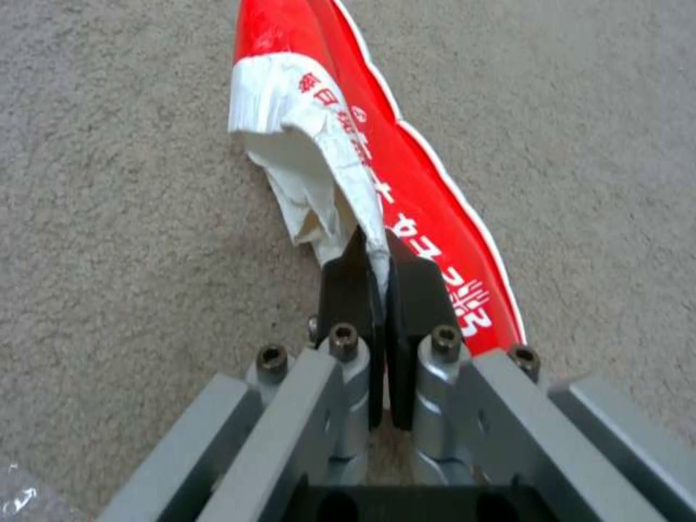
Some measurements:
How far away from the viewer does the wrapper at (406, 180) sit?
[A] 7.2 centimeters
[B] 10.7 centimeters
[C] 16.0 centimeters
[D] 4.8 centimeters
[C] 16.0 centimeters
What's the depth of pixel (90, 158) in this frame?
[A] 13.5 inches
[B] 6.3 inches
[B] 6.3 inches
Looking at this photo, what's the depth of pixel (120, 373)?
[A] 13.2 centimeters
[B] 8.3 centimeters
[A] 13.2 centimeters
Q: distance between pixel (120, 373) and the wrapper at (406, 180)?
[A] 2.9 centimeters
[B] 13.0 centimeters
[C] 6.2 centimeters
[B] 13.0 centimeters
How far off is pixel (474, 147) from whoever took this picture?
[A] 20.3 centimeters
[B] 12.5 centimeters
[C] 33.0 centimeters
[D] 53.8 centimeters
[A] 20.3 centimeters
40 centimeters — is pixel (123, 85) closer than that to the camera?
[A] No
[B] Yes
[B] Yes
